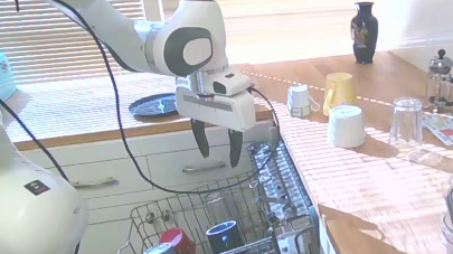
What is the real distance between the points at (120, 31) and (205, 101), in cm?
21.4
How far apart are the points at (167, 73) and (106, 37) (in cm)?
11.9
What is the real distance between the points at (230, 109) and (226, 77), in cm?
6.3
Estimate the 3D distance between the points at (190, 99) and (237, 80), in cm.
13.7
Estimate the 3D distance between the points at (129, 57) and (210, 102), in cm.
18.3
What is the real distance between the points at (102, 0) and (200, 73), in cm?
21.3
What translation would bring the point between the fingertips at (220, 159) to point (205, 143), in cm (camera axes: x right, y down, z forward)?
-3.6, -3.5, 0.8
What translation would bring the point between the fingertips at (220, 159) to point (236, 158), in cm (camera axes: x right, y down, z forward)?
3.9, -0.5, -3.4
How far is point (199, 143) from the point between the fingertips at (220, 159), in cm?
6.0
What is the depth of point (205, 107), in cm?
91.6
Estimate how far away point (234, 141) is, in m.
0.916
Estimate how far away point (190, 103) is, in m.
0.939
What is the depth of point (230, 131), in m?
0.907
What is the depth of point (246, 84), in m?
0.869
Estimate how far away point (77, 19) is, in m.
0.705
